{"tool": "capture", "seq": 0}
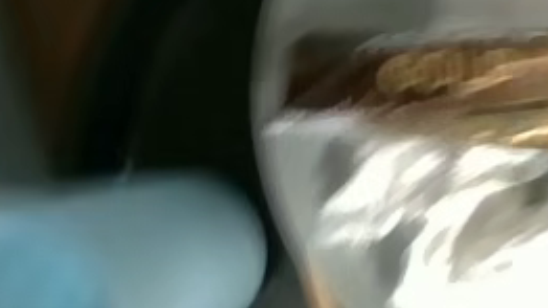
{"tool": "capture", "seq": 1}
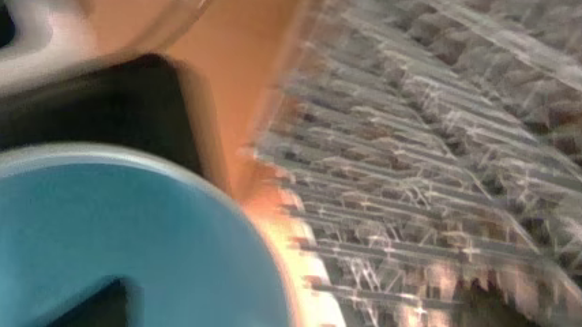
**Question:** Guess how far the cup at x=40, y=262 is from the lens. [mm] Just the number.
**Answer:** 153

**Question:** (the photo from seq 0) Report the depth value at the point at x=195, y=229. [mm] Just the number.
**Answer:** 221

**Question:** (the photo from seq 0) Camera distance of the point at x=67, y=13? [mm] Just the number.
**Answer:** 306

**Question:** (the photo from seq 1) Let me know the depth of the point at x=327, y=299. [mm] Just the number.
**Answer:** 498

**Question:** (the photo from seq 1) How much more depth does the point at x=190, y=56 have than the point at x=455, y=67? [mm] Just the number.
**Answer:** 382

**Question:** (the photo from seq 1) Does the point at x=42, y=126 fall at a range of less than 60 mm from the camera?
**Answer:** nope

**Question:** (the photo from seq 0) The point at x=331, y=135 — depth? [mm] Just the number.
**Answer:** 222

